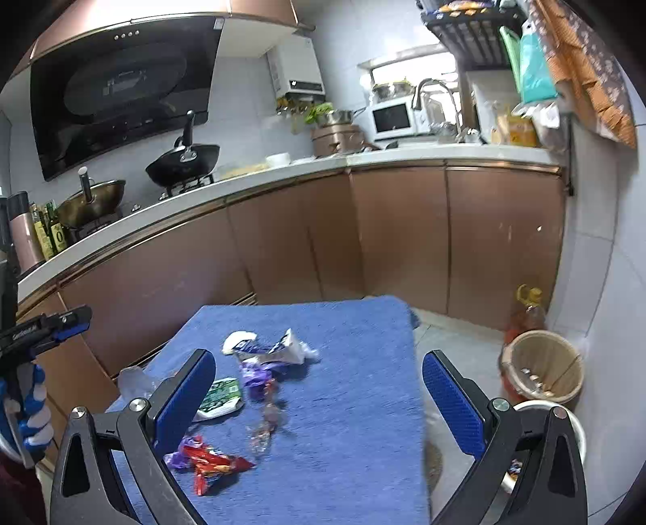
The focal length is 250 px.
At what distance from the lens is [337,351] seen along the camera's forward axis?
434 millimetres

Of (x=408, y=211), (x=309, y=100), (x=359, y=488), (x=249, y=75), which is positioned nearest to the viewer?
(x=359, y=488)

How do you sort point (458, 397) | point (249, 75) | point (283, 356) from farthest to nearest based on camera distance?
1. point (249, 75)
2. point (283, 356)
3. point (458, 397)

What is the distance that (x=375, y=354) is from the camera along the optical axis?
406 mm

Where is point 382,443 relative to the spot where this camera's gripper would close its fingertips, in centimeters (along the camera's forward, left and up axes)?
(12.6, -7.8, -16.7)

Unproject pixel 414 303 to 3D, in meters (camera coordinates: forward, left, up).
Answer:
(1.102, -0.448, -0.110)

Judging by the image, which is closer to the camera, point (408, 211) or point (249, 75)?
point (408, 211)

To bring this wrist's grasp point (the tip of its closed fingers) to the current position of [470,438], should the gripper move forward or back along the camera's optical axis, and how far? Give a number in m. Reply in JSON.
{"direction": "back", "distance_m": 0.070}

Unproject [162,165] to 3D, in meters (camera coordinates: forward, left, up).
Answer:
(0.688, 0.559, 0.410)

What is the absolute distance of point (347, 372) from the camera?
0.382 meters

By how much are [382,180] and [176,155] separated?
0.798 meters

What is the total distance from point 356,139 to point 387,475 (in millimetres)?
1518

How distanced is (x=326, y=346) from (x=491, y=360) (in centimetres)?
79.7

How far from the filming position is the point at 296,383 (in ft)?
1.258

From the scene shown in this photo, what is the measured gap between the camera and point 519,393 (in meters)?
0.401

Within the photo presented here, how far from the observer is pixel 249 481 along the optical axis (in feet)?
0.753

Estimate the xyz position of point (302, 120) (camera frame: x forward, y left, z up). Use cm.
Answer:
(140.8, 11.0, 107.1)

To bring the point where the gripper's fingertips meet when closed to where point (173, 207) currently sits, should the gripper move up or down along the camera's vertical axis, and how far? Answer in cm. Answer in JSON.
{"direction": "up", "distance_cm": 23.4}

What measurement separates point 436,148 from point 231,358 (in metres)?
0.885

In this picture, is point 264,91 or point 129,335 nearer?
point 129,335

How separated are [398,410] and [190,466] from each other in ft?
0.999

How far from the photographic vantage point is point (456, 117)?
89.0 centimetres

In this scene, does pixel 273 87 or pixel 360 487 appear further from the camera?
pixel 273 87

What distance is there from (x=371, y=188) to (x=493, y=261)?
58.0cm

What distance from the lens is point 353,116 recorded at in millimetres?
1340

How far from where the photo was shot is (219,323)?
59.6 cm

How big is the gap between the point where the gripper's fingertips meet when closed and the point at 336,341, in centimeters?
34.1
